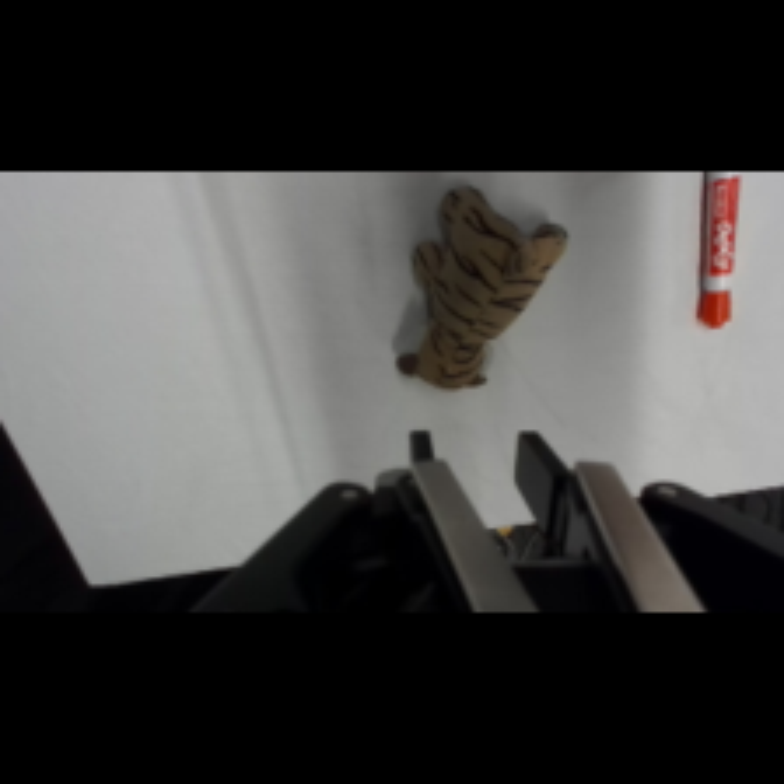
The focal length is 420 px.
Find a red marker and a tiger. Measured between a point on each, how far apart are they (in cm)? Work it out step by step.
Red marker: at (722, 190), depth ≈ 29.7 cm
Tiger: at (484, 274), depth ≈ 30.5 cm
Difference in the image plane ≈ 17.5 cm
Depth difference = 30.5 − 29.7 = 0.8 cm
Straight-line distance = √(difference in the image plane² + depth difference²) = √(17.5² + 0.8²) = 17.5 cm
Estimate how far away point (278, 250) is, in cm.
32.9
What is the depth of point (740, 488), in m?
0.393
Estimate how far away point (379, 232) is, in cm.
32.4
